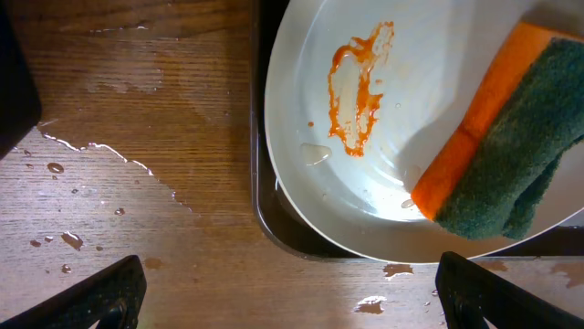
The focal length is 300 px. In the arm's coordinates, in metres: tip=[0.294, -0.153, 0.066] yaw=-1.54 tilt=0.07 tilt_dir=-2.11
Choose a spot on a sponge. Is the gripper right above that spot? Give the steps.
Sponge: at (484, 183)
Where the gripper would land: (285, 182)
Error right in the picture ≈ 0.092 m
Error up in the picture ≈ 0.003 m
Picture right, in the arm's axes = (cos(yaw), sin(yaw)) = (cos(-1.54), sin(-1.54)) = (0.031, -1.000)
Picture up, in the arm's axes = (-sin(yaw), cos(yaw)) = (1.000, 0.031)
Move = error right × picture right + error up × picture up = 0.092 × (0.031, -1.000) + 0.003 × (1.000, 0.031) = (0.006, -0.092) m
Goal = tip + move = (0.294, -0.153) + (0.006, -0.092) = (0.300, -0.245) m
Length of the move = √(0.006² + (-0.092)²) = 0.092 m
Lined up (within 0.02 m)? 0.092 ≥ 0.02, so no
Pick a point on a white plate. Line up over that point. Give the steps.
White plate: at (348, 192)
Where the gripper would land: (285, 182)
Error right in the picture ≈ 0.036 m
Error up in the picture ≈ -0.018 m
Picture right, in the arm's axes = (cos(yaw), sin(yaw)) = (cos(-1.54), sin(-1.54)) = (0.031, -1.000)
Picture up, in the arm's axes = (-sin(yaw), cos(yaw)) = (1.000, 0.031)
Move = error right × picture right + error up × picture up = 0.036 × (0.031, -1.000) + (-0.018) × (1.000, 0.031) = (-0.017, -0.037) m
Goal = tip + move = (0.294, -0.153) + (-0.017, -0.037) = (0.277, -0.190) m
Length of the move = √((-0.017)² + (-0.037)²) = 0.041 m
Already lined up (within 0.02 m)? 0.041 ≥ 0.02, so no
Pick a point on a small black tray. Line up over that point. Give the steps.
Small black tray: at (286, 229)
Where the gripper would land: (285, 182)
Error right in the picture ≈ 0.002 m
Error up in the picture ≈ -0.042 m
Picture right, in the arm's axes = (cos(yaw), sin(yaw)) = (cos(-1.54), sin(-1.54)) = (0.031, -1.000)
Picture up, in the arm's axes = (-sin(yaw), cos(yaw)) = (1.000, 0.031)
Move = error right × picture right + error up × picture up = 0.002 × (0.031, -1.000) + (-0.042) × (1.000, 0.031) = (-0.042, -0.003) m
Goal = tip + move = (0.294, -0.153) + (-0.042, -0.003) = (0.252, -0.156) m
Length of the move = √((-0.042)² + (-0.003)²) = 0.042 m
Already lined up (within 0.02 m)? 0.042 ≥ 0.02, so no
